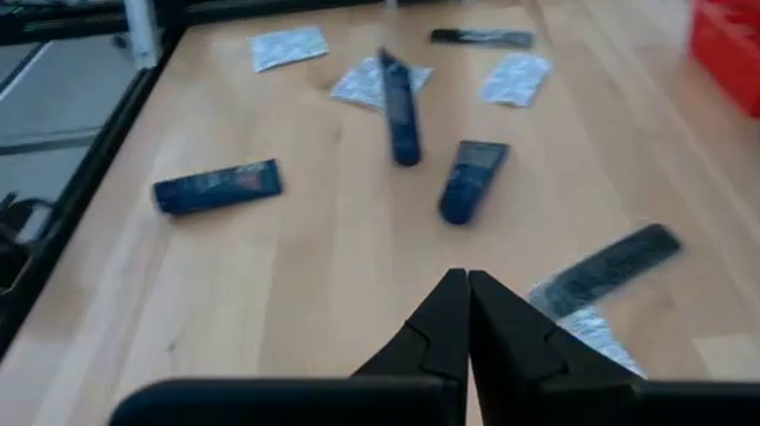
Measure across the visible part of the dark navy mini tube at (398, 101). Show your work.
Real span ≈ 9.6 cm
Endpoints: (391, 55), (408, 164)
Span in the image = √((408 − 391)² + (164 − 55)²) = 110 px
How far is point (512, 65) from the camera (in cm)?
48.7
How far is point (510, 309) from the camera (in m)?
0.081
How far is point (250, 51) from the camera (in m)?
0.557
